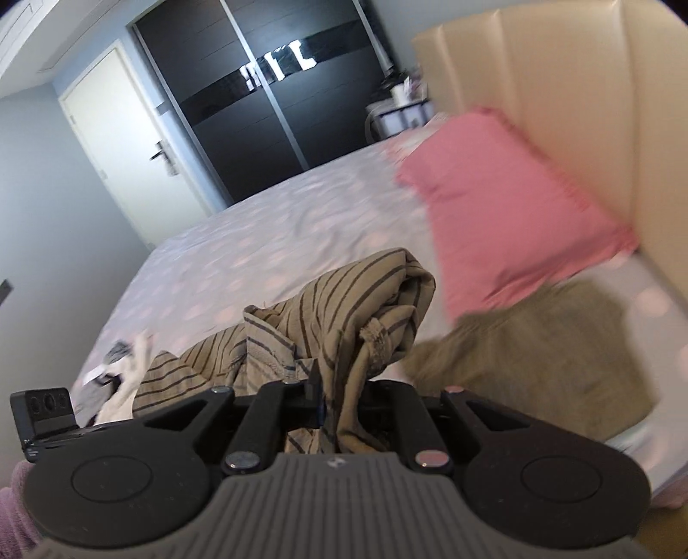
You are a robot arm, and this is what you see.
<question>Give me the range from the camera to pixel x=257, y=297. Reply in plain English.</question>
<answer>Looking through the camera, pixel x=257, y=297 is about 91 cm away.</answer>
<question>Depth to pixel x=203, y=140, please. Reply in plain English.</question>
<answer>Relative to the camera, pixel x=203, y=140 sits at a depth of 229 cm.</answer>
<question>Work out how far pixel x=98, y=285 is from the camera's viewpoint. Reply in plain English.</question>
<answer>Pixel x=98, y=285 has a depth from the camera of 204 cm.</answer>
